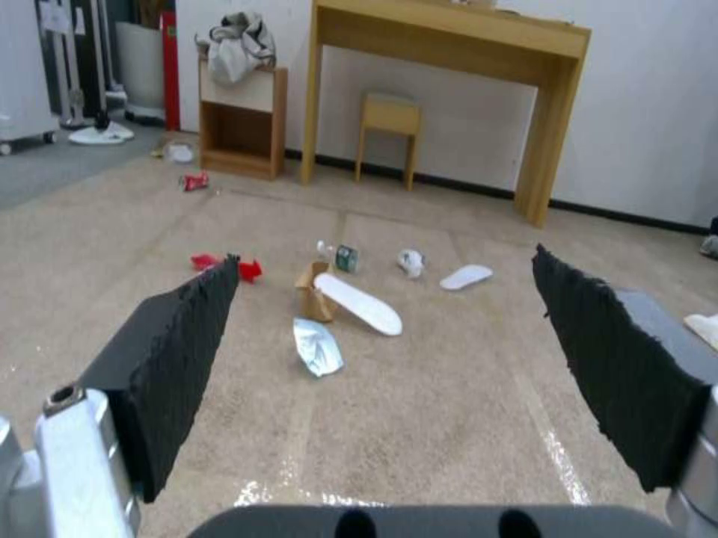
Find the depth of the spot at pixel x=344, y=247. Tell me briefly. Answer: The depth at the spot at pixel x=344, y=247 is 1.27 metres.
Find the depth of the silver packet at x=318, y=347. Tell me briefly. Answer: The depth at the silver packet at x=318, y=347 is 0.89 metres.
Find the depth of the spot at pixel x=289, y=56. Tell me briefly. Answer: The depth at the spot at pixel x=289, y=56 is 2.28 metres.
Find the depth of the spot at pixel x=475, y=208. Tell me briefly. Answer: The depth at the spot at pixel x=475, y=208 is 2.14 metres.
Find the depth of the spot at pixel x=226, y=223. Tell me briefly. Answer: The depth at the spot at pixel x=226, y=223 is 1.44 metres.
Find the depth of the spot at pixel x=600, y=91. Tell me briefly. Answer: The depth at the spot at pixel x=600, y=91 is 2.25 metres.
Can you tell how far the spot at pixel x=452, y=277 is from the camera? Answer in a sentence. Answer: The camera sees the spot at pixel x=452, y=277 at a depth of 1.36 metres.
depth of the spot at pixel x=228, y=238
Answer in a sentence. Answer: From where the picture was taken, the spot at pixel x=228, y=238 is about 1.35 metres away.
